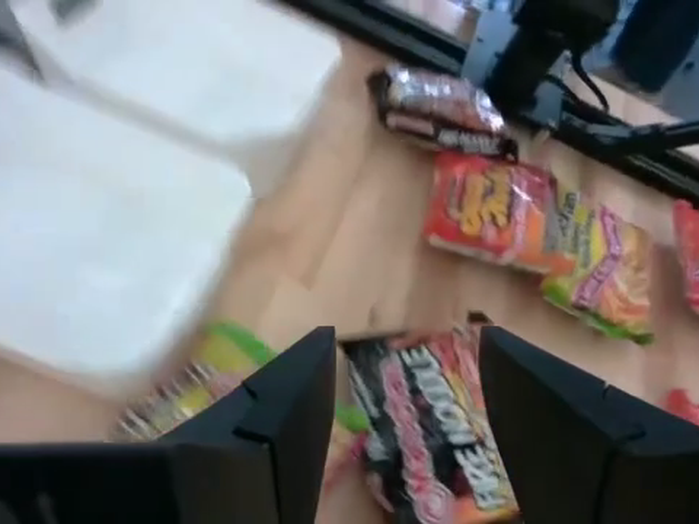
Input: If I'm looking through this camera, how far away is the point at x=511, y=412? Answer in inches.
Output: It's about 3.4 inches away.
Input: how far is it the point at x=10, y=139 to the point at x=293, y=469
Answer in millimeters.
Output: 338 millimeters
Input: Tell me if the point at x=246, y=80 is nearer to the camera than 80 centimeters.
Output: Yes.
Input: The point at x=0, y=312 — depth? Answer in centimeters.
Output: It's about 26.2 centimeters away.
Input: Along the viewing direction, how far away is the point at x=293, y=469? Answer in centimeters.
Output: Its depth is about 6.7 centimeters.
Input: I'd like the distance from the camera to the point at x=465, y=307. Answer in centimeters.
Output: Somewhere near 38.8 centimeters.
